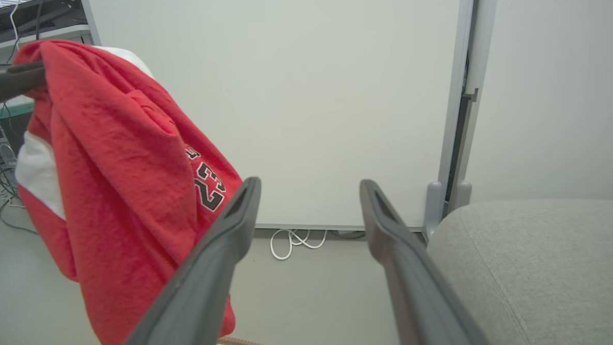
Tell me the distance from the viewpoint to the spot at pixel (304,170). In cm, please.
around 78 cm

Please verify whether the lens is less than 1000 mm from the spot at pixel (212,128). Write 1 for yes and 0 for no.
1

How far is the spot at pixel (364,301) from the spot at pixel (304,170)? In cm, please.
around 40 cm

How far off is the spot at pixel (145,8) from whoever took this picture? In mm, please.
around 654 mm

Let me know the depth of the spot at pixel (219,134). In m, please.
around 0.77 m

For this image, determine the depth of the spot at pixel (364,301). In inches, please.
around 26 in

